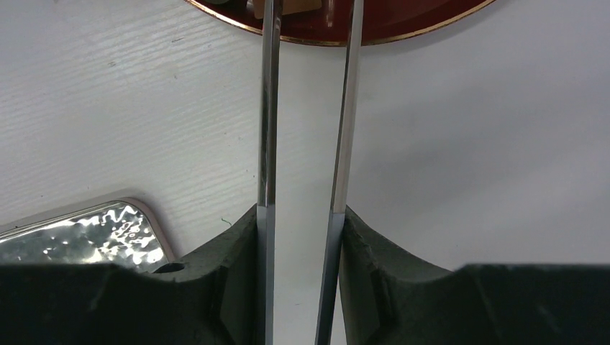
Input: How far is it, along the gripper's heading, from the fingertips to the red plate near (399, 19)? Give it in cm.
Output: 10.0 cm
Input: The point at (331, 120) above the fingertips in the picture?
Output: yes
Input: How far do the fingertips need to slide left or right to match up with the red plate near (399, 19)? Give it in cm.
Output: 5.7 cm right
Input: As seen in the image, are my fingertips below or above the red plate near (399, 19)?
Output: below
